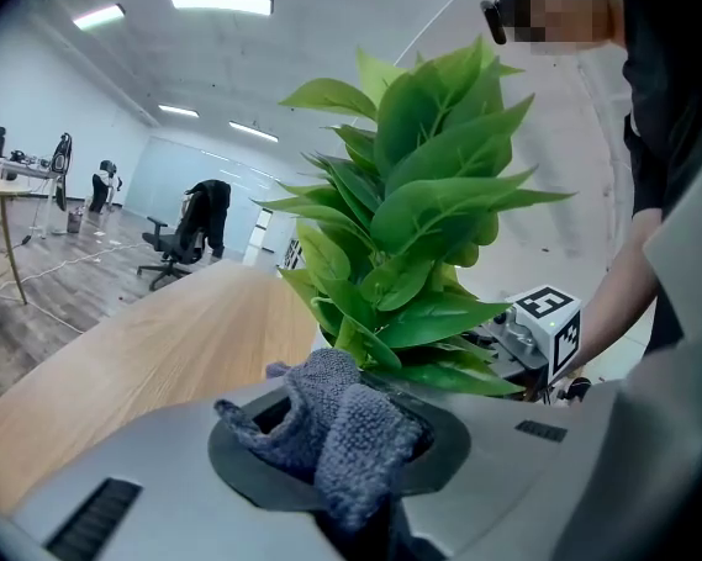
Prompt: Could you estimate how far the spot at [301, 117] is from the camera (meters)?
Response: around 3.47 m

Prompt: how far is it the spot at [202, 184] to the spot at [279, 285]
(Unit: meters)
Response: around 1.45 m

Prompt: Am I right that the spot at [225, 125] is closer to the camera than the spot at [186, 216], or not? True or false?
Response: false

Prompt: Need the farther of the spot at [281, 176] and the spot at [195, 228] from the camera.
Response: the spot at [281, 176]

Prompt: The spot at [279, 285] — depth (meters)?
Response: around 0.66 m

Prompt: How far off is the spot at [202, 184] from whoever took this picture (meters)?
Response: around 1.24 m

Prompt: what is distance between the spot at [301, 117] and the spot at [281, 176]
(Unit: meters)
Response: around 1.89 m

